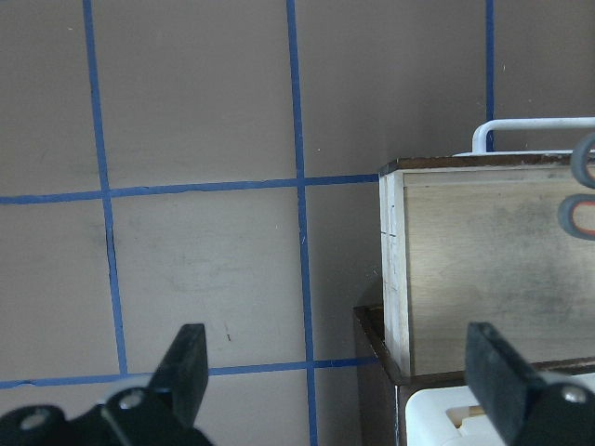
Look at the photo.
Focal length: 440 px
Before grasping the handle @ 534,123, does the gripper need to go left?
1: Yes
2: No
2
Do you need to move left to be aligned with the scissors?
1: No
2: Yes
1
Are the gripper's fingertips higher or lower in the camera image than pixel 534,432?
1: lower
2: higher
2
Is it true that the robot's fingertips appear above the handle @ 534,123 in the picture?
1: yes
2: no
2
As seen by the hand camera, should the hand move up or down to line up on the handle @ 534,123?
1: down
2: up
2
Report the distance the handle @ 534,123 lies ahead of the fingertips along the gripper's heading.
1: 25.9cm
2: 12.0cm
1
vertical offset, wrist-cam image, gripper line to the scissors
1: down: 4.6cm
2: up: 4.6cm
2
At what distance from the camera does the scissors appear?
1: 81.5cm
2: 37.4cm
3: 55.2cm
2
